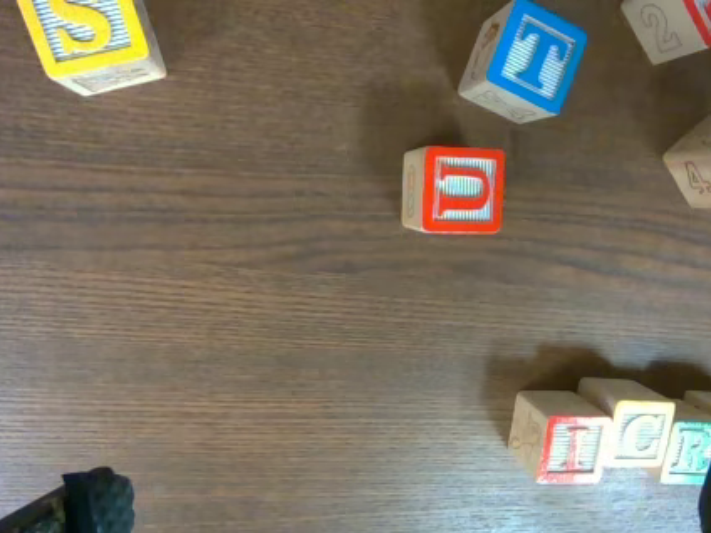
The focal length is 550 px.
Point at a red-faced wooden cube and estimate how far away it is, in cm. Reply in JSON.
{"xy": [453, 176], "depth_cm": 19.2}
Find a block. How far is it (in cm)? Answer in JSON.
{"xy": [527, 52], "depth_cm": 18.8}
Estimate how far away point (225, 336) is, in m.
0.214
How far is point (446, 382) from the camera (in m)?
0.240
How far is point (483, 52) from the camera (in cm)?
19.8
